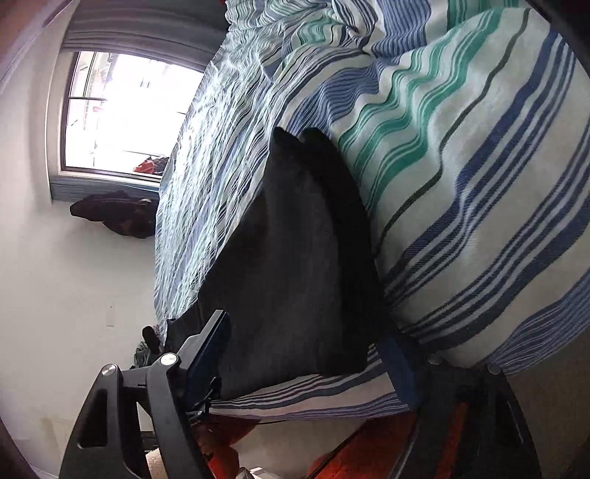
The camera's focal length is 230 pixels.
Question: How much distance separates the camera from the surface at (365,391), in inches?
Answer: approximately 4.3in

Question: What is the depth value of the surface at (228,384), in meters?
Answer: approximately 0.235m

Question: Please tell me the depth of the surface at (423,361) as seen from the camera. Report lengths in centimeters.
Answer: approximately 6.9cm

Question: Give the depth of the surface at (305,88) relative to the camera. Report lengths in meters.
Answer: approximately 0.150m

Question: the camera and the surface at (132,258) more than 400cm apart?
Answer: no

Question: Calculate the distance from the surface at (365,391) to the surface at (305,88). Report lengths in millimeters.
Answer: approximately 223mm

